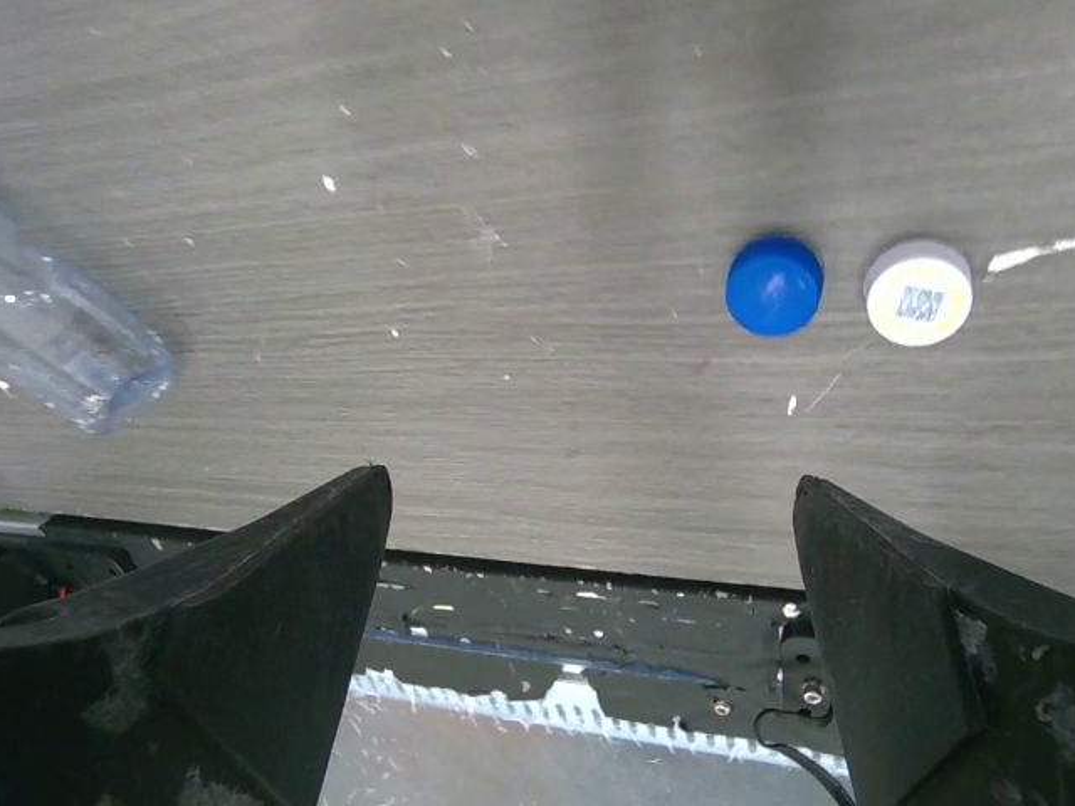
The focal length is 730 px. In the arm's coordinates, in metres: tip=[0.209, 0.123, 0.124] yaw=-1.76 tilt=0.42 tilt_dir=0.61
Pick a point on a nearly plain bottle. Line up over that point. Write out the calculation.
Nearly plain bottle: pixel (61, 345)
Spot straight below the gripper: (700, 267)
Gap right in the picture ≈ -0.258 m
Gap up in the picture ≈ -0.050 m
Picture right, in the arm's axes = (cos(yaw), sin(yaw)) = (cos(-1.76), sin(-1.76)) = (-0.188, -0.982)
Picture up, in the arm's axes = (-sin(yaw), cos(yaw)) = (0.982, -0.188)
Move = gap right × picture right + gap up × picture up = -0.258 × (-0.188, -0.982) + (-0.050) × (0.982, -0.188) = (-0.001, 0.263) m
Goal = tip + move = (0.209, 0.123) + (-0.001, 0.263) = (0.208, 0.386) m
Length of the move = √((-0.001)² + 0.263²) = 0.263 m
Lined up before moving (within 0.02 m)? 0.263 ≥ 0.02, so no
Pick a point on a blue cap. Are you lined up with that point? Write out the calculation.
Blue cap: pixel (778, 277)
Spot straight below the gripper: (700, 267)
Gap right in the picture ≈ 0.027 m
Gap up in the picture ≈ 0.005 m
Picture right, in the arm's axes = (cos(yaw), sin(yaw)) = (cos(-1.76), sin(-1.76)) = (-0.188, -0.982)
Picture up, in the arm's axes = (-sin(yaw), cos(yaw)) = (0.982, -0.188)
Move = gap right × picture right + gap up × picture up = 0.027 × (-0.188, -0.982) + 0.005 × (0.982, -0.188) = (0.000, -0.027) m
Goal = tip + move = (0.209, 0.123) + (0.000, -0.027) = (0.209, 0.096) m
Length of the move = √(0.000² + (-0.027)²) = 0.027 m
Lined up (within 0.02 m)? 0.027 ≥ 0.02, so no
